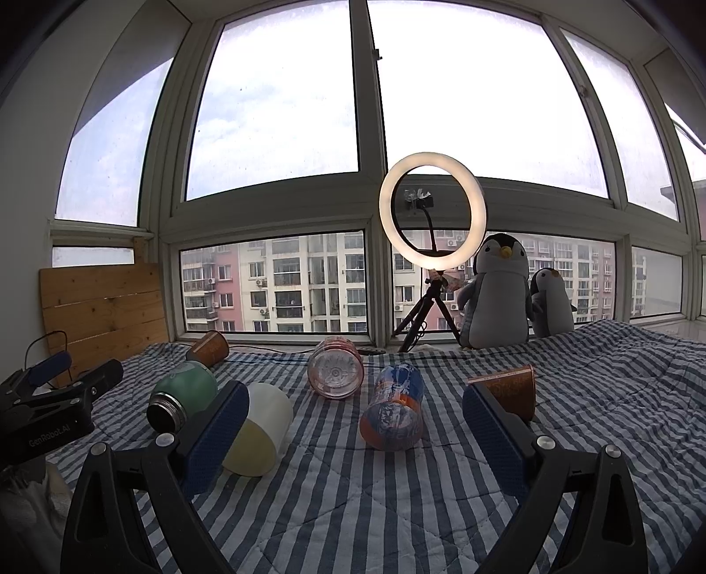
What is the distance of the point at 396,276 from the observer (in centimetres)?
71.6

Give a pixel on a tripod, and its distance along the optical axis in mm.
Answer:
(432,212), 612 mm

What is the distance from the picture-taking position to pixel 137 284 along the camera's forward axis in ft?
2.062

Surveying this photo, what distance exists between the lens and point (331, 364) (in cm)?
39.2

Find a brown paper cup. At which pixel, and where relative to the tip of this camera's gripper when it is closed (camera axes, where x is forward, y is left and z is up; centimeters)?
(507, 390), offset (14.0, -17.8, -6.1)

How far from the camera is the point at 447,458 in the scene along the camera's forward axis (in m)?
0.235

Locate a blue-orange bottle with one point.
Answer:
(393, 412)

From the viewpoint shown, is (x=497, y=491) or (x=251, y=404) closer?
(x=497, y=491)

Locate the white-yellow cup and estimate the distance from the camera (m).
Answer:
[260,428], 0.212 m

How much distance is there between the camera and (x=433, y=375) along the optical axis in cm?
46.6

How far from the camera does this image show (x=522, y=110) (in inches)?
23.57

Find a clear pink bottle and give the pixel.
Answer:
(336, 371)

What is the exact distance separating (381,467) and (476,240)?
1.406ft

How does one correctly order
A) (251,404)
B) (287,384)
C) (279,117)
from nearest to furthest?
(251,404)
(287,384)
(279,117)

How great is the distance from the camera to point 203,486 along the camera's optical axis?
0.064m

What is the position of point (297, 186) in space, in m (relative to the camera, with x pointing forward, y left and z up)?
(0.670, 0.150, 0.320)

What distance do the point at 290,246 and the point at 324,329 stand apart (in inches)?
10.16

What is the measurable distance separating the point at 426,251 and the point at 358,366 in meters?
0.324

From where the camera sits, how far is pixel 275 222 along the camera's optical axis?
694 mm

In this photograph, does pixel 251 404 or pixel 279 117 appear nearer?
pixel 251 404

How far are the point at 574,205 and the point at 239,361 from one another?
101.7cm

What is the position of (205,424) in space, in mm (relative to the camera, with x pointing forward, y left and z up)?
(76, 50, -40)
